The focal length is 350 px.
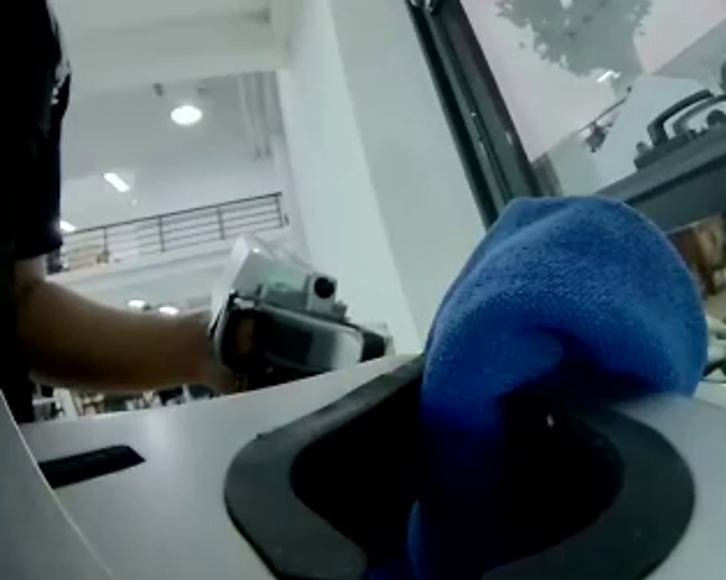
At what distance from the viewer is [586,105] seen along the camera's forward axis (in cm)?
47.3

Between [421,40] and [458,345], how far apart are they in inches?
40.56

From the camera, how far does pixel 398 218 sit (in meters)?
0.77

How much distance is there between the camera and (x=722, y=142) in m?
0.26

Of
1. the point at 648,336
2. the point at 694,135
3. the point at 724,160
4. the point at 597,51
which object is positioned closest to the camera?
the point at 648,336

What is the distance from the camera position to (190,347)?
310 millimetres

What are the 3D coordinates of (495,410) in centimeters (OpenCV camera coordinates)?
(3.1, 3.1, 8.5)

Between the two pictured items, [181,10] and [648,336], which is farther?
[181,10]

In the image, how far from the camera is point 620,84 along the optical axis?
0.39 metres

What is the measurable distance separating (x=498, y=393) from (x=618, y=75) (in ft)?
1.96

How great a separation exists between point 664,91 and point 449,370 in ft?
1.83

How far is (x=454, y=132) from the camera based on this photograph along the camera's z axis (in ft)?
2.63

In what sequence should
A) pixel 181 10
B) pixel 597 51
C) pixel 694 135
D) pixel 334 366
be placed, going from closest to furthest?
pixel 334 366, pixel 694 135, pixel 597 51, pixel 181 10

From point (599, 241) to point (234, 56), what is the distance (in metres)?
2.42

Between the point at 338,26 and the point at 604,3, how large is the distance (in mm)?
703

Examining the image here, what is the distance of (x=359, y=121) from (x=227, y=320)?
66.8 cm

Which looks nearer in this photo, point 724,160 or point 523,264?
point 523,264

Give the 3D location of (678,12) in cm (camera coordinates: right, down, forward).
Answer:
(42.3, -36.5, 24.7)

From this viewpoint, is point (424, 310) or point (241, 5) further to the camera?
point (241, 5)

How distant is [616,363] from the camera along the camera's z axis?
6.9 cm

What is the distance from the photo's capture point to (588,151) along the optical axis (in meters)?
0.51

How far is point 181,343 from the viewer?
1.021 ft

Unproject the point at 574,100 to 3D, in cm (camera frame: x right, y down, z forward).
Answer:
(38.1, -33.8, 49.4)
